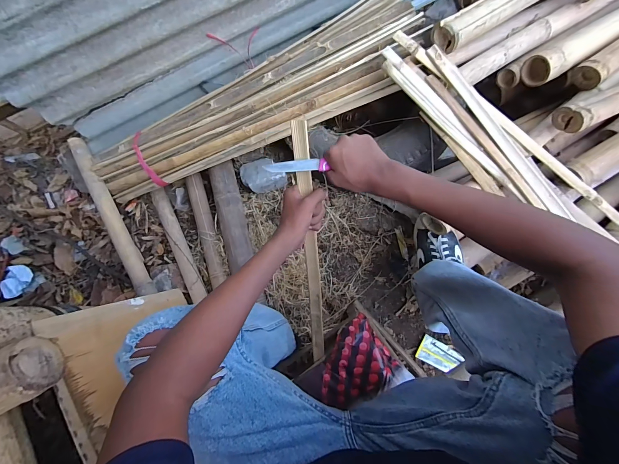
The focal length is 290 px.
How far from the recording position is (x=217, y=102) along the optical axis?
0.796m

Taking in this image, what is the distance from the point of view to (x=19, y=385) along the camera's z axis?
0.354 meters

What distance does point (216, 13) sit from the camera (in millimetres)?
752

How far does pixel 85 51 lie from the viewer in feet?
2.307

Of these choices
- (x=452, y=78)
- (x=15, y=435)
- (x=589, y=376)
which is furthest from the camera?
(x=452, y=78)

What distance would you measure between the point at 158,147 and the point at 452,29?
78.9 centimetres

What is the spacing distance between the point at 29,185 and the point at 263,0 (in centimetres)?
97.7

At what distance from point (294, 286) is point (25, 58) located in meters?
0.838

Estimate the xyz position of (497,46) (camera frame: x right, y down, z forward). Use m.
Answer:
(0.463, -0.457, 0.703)

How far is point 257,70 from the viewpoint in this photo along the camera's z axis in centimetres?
79.5

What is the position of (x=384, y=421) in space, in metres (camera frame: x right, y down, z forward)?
(0.114, 0.289, 0.434)

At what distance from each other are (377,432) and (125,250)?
2.452 feet

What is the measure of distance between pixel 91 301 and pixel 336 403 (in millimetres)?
803

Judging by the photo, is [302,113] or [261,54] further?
[261,54]

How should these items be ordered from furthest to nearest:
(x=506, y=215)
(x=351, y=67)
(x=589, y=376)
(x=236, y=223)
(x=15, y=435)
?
(x=236, y=223) → (x=351, y=67) → (x=15, y=435) → (x=506, y=215) → (x=589, y=376)

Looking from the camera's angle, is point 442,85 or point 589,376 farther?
point 442,85

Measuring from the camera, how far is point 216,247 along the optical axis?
0.852 meters

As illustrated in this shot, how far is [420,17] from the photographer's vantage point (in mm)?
685

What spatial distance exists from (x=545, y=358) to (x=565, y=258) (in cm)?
10.4

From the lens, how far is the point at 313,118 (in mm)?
797

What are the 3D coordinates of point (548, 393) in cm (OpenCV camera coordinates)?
(21.7, 14.7, 25.9)

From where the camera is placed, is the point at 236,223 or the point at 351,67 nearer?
the point at 351,67

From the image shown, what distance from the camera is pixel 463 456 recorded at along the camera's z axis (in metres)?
0.316
